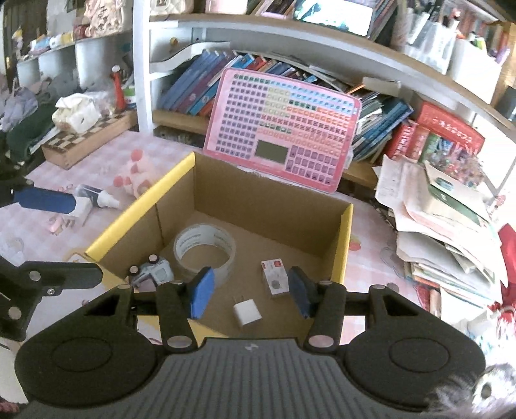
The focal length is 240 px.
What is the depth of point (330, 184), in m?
0.491
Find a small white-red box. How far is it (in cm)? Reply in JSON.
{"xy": [275, 276], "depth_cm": 32.2}
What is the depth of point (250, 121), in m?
0.497
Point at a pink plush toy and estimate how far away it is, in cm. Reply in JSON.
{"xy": [137, 176], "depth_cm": 37.7}
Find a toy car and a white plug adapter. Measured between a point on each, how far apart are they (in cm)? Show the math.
Toy car: pixel (155, 272), depth ≈ 27.7 cm
White plug adapter: pixel (247, 312), depth ≈ 27.2 cm
Difference across the image ≈ 12.2 cm
Depth difference = 27.7 − 27.2 = 0.5 cm
Straight-line distance = √(difference across the image² + depth difference²) = √(12.2² + 0.5²) = 12.2 cm
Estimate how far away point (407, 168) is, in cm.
44.7
